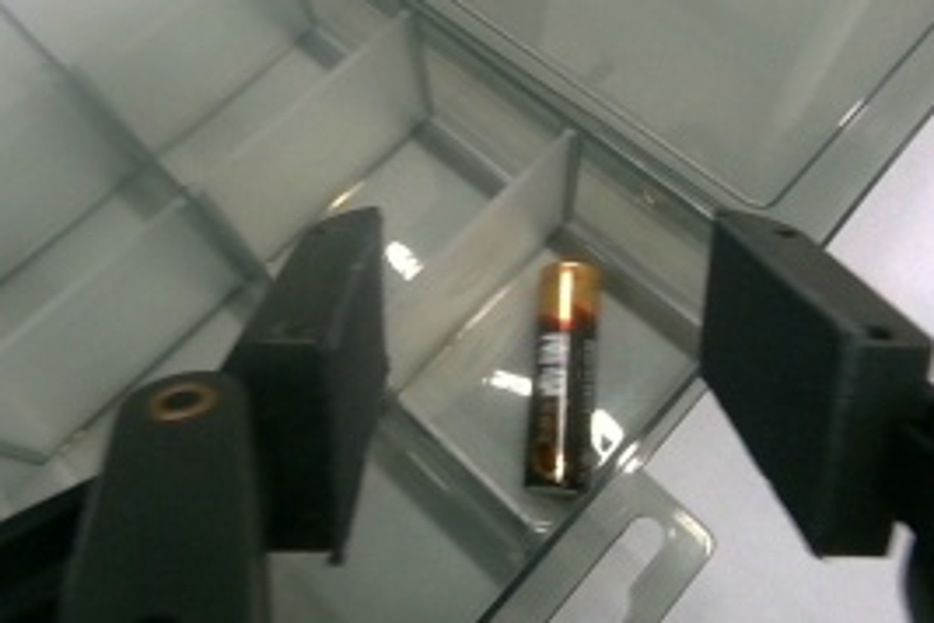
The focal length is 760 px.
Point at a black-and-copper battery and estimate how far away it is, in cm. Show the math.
Pixel: (561, 453)
Endpoints: (558, 491), (567, 264)
Size in pixels = √((567 − 558)² + (491 − 264)²) = 227 px
Real size ≈ 5.1 cm
Depth = focal length × real size / size in pixels = 760 × 5.1 / 227 = 17.1 cm
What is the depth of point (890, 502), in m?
0.072
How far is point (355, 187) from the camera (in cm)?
19.8
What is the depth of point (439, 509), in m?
0.163
